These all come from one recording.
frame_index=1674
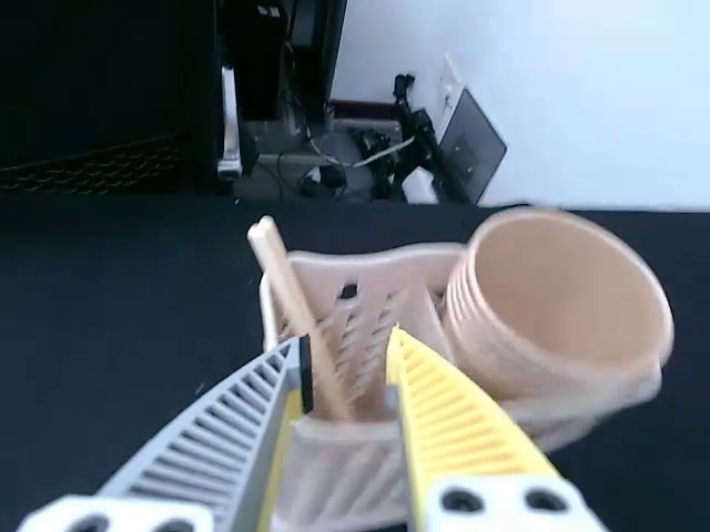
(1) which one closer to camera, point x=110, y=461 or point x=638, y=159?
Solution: point x=110, y=461
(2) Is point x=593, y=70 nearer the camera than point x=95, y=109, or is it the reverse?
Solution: point x=95, y=109
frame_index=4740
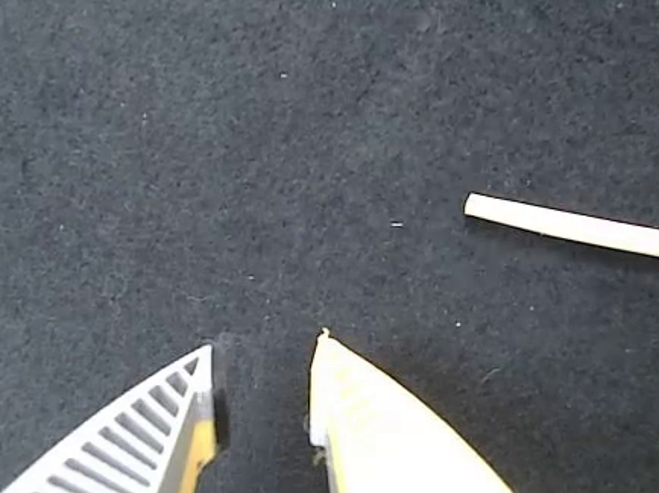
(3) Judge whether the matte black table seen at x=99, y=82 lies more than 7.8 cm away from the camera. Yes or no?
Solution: yes
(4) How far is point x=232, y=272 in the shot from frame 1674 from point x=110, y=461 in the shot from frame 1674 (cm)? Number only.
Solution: 14.9
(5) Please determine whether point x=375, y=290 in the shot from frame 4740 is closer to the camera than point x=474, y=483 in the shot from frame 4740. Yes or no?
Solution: no
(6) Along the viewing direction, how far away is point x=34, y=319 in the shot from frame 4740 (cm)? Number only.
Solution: 14.8
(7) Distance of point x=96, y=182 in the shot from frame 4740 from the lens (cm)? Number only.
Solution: 15.5
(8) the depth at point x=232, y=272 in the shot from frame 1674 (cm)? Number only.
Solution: 38.1
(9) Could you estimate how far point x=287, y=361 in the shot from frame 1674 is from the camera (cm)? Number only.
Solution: 11.2
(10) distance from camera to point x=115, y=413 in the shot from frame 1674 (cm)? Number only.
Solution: 30.5
